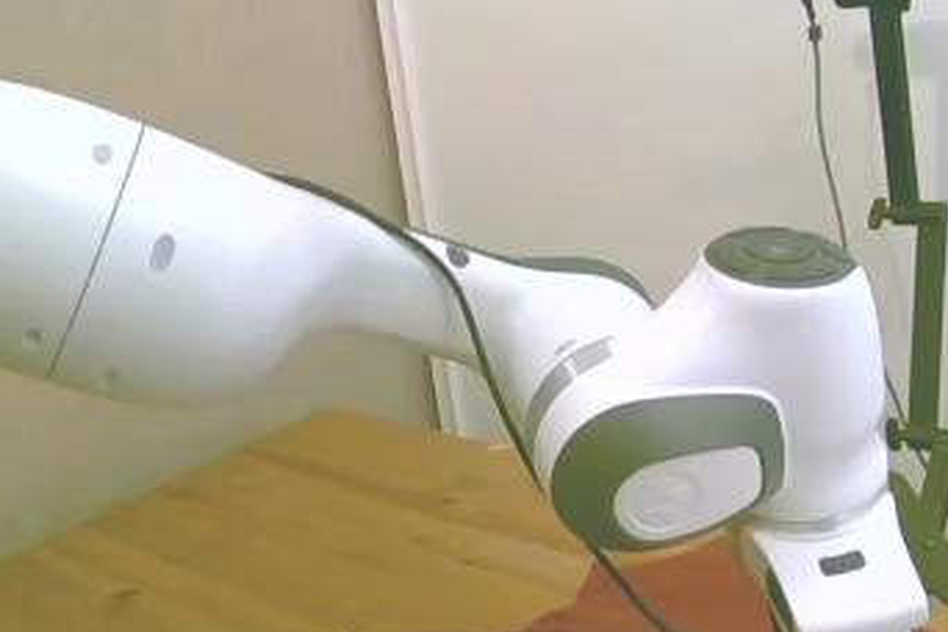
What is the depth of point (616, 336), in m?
0.526
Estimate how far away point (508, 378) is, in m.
0.566
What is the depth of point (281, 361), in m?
0.442
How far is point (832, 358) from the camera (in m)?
0.489
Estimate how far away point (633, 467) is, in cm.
47.4
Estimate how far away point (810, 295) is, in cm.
48.0
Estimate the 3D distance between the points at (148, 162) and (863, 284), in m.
0.313
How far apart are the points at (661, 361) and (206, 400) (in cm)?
19.8
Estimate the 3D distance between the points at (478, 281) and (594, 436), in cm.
11.9
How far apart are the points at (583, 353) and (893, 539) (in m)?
0.178
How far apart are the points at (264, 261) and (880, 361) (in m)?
0.287
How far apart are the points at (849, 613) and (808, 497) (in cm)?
5.6
